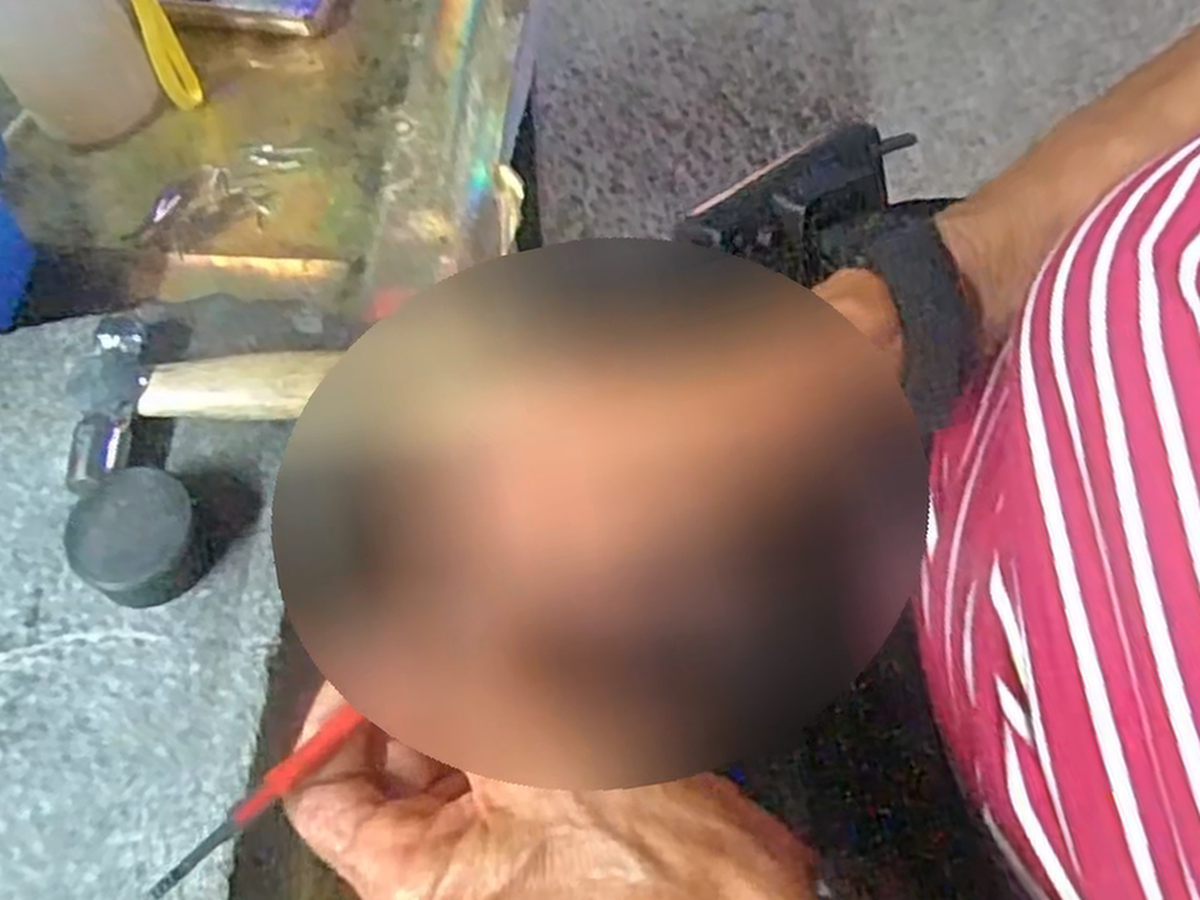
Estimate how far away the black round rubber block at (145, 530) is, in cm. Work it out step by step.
Endpoints: (63, 539), (207, 539)
Actual span ~ 4.3 cm
Span in pixels = 207 - 63 = 144 px
Focal length ~ 990 px
Distance from the camera = focal length * actual span / span in pixels = 990 * 4.3 / 144 = 29.6 cm
